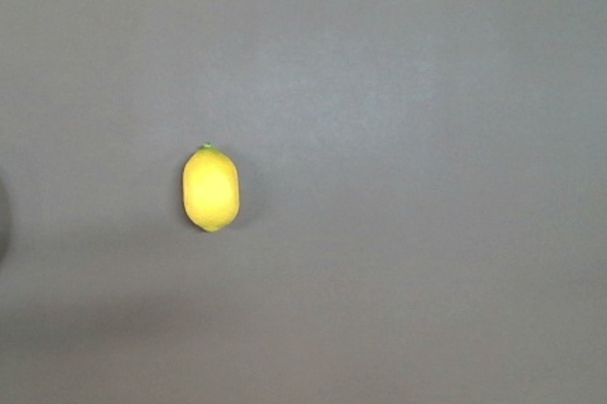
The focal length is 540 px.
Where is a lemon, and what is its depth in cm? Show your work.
Location: (210, 172)
Endpoints: (211, 145), (211, 231)
Apparent size = 231 − 145 = 86 px
Physical size ≈ 9.1 cm
Depth = focal length × physical size / apparent size = 540 × 9.1 / 86 = 57.1 cm
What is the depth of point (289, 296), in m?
0.628
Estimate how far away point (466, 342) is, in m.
0.635
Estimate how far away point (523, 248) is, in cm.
62.2
